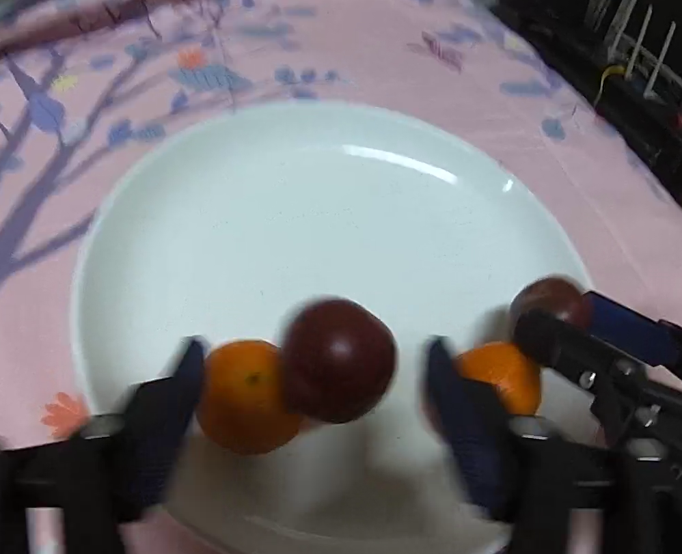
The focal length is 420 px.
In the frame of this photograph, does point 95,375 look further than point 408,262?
No

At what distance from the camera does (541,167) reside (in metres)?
0.306

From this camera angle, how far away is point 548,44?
0.905 metres

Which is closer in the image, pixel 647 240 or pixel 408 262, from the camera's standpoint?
pixel 408 262

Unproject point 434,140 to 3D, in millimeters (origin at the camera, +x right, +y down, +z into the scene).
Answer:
(62, -87, 257)

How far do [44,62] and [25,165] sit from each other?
5.36 inches

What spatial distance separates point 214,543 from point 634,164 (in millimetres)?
460

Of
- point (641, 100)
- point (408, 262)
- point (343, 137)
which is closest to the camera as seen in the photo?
point (408, 262)

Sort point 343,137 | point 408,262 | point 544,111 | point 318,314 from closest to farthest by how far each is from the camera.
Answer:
point 318,314, point 408,262, point 343,137, point 544,111

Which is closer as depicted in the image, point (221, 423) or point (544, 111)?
point (221, 423)

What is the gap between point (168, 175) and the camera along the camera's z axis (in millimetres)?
202

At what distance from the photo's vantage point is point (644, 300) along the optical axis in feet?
0.814

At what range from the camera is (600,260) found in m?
0.261

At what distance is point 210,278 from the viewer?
0.198 m

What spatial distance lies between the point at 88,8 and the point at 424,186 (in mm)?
362

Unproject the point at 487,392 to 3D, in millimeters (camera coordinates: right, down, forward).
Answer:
(35, 28, 94)

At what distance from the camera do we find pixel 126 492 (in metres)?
0.065

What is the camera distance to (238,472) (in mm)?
148

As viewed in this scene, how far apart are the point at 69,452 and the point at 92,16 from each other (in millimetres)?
427

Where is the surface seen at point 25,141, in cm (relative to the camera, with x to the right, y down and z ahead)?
(-22.3, -9.2, 22.5)

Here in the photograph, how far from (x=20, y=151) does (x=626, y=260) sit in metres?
0.447

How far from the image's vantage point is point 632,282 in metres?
0.256

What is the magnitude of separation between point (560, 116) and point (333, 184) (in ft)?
0.890
